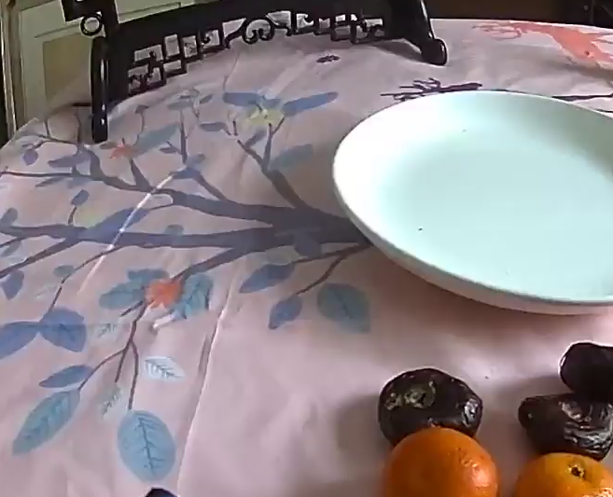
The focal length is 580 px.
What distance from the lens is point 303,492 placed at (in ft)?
0.741

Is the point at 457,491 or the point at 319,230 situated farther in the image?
the point at 319,230

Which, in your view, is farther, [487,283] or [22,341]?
[22,341]

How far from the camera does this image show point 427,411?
0.760 feet

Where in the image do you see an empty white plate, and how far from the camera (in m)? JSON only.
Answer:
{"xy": [523, 200], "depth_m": 0.370}

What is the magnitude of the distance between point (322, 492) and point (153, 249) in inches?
8.53

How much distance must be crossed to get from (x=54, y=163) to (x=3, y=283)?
18.0cm

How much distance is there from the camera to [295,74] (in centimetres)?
60.3

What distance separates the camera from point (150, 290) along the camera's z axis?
345 millimetres

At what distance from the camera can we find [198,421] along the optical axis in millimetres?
262

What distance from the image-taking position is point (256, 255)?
358 millimetres

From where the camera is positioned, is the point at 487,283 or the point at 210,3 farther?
the point at 210,3

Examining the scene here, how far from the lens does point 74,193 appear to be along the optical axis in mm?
468

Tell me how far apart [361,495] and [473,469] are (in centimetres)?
5.5

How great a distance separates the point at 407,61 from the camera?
2.037 feet

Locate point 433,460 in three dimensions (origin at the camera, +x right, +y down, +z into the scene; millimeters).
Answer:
(45, 76, 193)

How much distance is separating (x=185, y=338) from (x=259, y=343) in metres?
0.043

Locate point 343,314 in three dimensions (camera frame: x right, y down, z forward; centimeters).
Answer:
(2.0, 3.6, 30.8)
